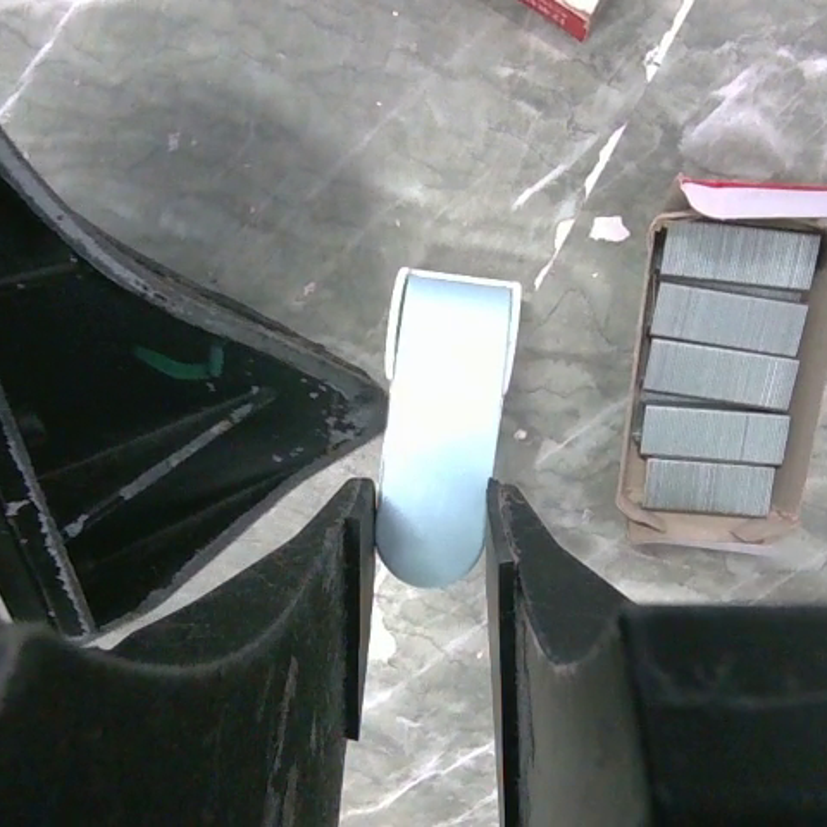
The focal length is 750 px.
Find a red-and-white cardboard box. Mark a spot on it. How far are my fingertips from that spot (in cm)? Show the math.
Where the fingertips would meet: pixel (436, 504), depth ≈ 14.9 cm
Red-and-white cardboard box: pixel (764, 205), depth ≈ 15.2 cm
Forward = object depth - fingertip depth = 15.2 - 14.9 = 0.3 cm
Right of the fingertips ≈ 6.7 cm
Down from the fingertips ≈ -6.0 cm
Straight-line distance = sqrt(forward^2 + right^2 + down^2) = sqrt(0.3^2 + 6.7^2 + (-6.0)^2) = 9.0 cm
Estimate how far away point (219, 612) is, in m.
0.09
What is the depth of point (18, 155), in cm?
9.3
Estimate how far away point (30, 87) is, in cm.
17.7
